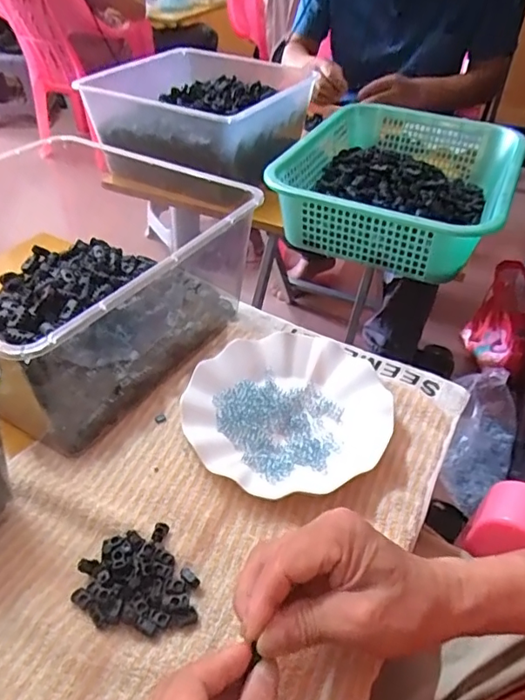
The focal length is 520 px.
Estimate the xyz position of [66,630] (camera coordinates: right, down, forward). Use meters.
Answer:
(-0.127, 0.183, 0.340)

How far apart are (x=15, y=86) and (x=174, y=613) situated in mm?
2684

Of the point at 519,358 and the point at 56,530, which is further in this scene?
the point at 519,358

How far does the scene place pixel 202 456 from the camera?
0.42 meters

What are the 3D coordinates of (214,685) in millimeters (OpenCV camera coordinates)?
(-24, 168, 261)

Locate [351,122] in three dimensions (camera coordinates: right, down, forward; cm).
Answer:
(15.3, -39.3, 89.2)

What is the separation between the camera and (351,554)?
0.954 feet

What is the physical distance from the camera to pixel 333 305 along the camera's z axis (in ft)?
4.71

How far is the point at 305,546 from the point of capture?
29.3 cm

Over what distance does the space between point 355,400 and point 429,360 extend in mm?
795

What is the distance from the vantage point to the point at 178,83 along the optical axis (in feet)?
3.20

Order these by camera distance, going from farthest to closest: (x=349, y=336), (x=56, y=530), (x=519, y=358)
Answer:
(x=349, y=336) → (x=519, y=358) → (x=56, y=530)

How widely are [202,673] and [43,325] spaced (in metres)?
0.32

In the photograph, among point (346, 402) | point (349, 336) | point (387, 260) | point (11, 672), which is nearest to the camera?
point (11, 672)

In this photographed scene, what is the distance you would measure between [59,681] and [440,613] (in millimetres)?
233

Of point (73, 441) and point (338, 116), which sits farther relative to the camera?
point (338, 116)

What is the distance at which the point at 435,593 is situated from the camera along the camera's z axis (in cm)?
28.6

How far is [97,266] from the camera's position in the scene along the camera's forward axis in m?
0.54

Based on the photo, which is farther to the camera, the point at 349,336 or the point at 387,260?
the point at 349,336

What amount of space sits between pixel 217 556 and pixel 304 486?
8.3 cm

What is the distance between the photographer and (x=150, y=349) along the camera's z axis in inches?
19.64

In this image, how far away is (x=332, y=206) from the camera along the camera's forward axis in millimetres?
632

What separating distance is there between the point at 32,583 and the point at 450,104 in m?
1.38
